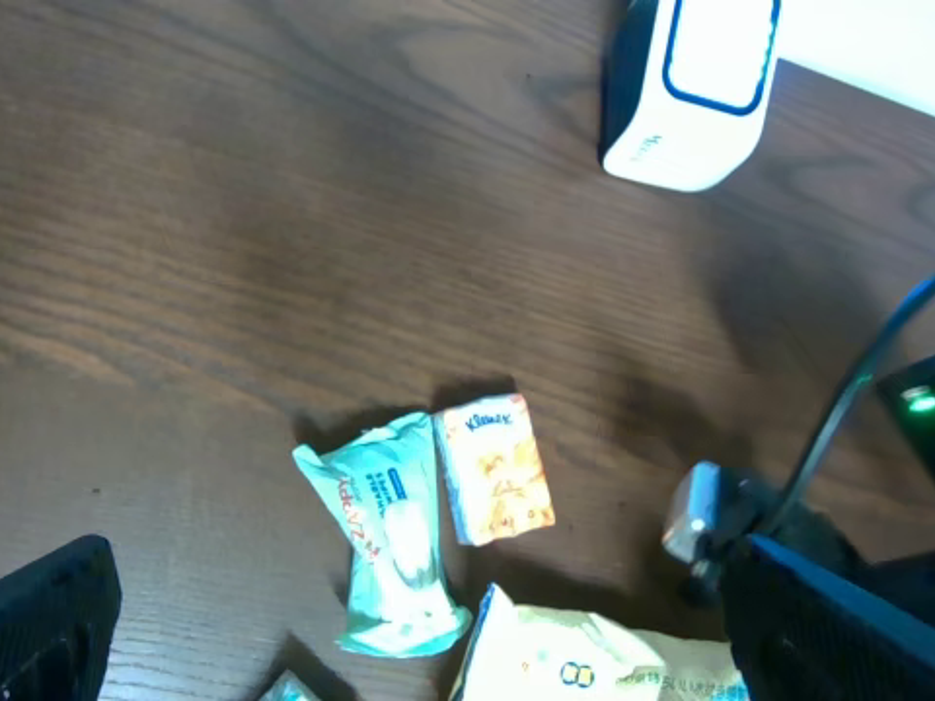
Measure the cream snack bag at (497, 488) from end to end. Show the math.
Real span ~ 7.3 cm
Opposite edges: (476, 402), (509, 536)
Span in the image = sqrt((509 - 476)**2 + (536 - 402)**2) = 138 px
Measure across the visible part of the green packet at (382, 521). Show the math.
Real span ~ 10.8 cm
Opposite edges: (362, 437), (414, 655)
Span in the image = sqrt((414 - 362)**2 + (655 - 437)**2) = 224 px
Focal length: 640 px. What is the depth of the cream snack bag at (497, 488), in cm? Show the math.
Distance = focal length * real span / span in the image = 640 * 7.3 / 138 = 33.9 cm
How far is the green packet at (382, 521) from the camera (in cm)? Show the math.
Distance = focal length * real span / span in the image = 640 * 10.8 / 224 = 30.9 cm
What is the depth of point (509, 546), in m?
0.365
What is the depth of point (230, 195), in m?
0.359
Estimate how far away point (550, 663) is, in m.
0.320
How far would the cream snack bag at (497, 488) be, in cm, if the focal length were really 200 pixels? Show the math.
Distance = focal length * real span / span in the image = 200 * 7.3 / 138 = 10.6 cm
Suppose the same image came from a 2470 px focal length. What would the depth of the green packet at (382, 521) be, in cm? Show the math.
Distance = focal length * real span / span in the image = 2470 * 10.8 / 224 = 119.1 cm
